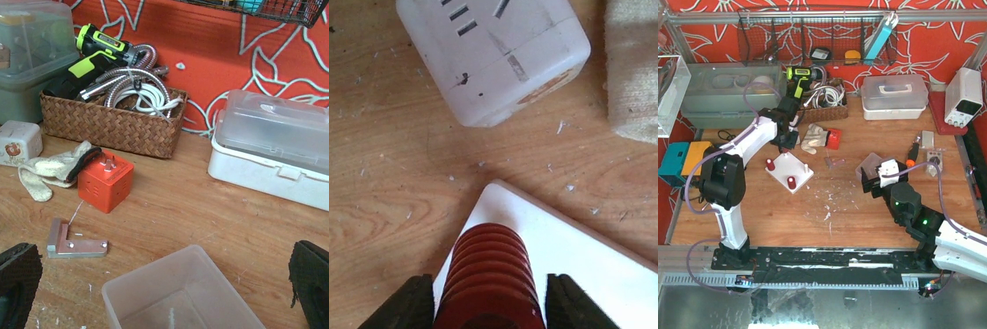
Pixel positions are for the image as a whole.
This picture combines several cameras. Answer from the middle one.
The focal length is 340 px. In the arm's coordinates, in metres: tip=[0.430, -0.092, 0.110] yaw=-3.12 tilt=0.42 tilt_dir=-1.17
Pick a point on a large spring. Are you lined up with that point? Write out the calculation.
Large spring: pixel (488, 298)
Going straight down, the gripper lands at: (487, 291)
Offset right in the image ≈ 0.002 m
Offset up in the image ≈ 0.003 m
Image right, in the arm's axes = (cos(yaw), sin(yaw)) = (cos(-3.12), sin(-3.12)) = (-1.000, -0.022)
Image up, in the arm's axes = (-sin(yaw), cos(yaw)) = (0.022, -1.000)
Move = offset right · image right + offset up · image up = 0.002 · (-1.000, -0.022) + 0.003 · (0.022, -1.000) = (-0.002, -0.003) m
Goal = tip + move = (0.430, -0.092) + (-0.002, -0.003) = (0.428, -0.095) m
Length of the move = √((-0.002)² + (-0.003)²) = 0.004 m
Lined up (within 0.02 m)? 0.004 < 0.02, so yes
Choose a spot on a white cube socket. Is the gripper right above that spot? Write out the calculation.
White cube socket: pixel (493, 34)
Going straight down, the gripper lands at: (487, 291)
Offset right in the image ≈ -0.002 m
Offset up in the image ≈ 0.080 m
Image right, in the arm's axes = (cos(yaw), sin(yaw)) = (cos(-3.12), sin(-3.12)) = (-1.000, -0.022)
Image up, in the arm's axes = (-sin(yaw), cos(yaw)) = (0.022, -1.000)
Move = offset right · image right + offset up · image up = -0.002 · (-1.000, -0.022) + 0.080 · (0.022, -1.000) = (0.004, -0.080) m
Goal = tip + move = (0.430, -0.092) + (0.004, -0.080) = (0.434, -0.172) m
Length of the move = √(0.004² + (-0.080)²) = 0.080 m
Lined up (within 0.02 m)? 0.080 ≥ 0.02, so no
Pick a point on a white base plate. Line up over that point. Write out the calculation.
White base plate: pixel (656, 298)
Going straight down, the gripper lands at: (487, 291)
Offset right in the image ≈ 0.067 m
Offset up in the image ≈ -0.032 m
Image right, in the arm's axes = (cos(yaw), sin(yaw)) = (cos(-3.12), sin(-3.12)) = (-1.000, -0.022)
Image up, in the arm's axes = (-sin(yaw), cos(yaw)) = (0.022, -1.000)
Move = offset right · image right + offset up · image up = 0.067 · (-1.000, -0.022) + (-0.032) · (0.022, -1.000) = (-0.068, 0.031) m
Goal = tip + move = (0.430, -0.092) + (-0.068, 0.031) = (0.362, -0.061) m
Length of the move = √((-0.068)² + 0.031²) = 0.075 m
Already lined up (within 0.02 m)? 0.075 ≥ 0.02, so no
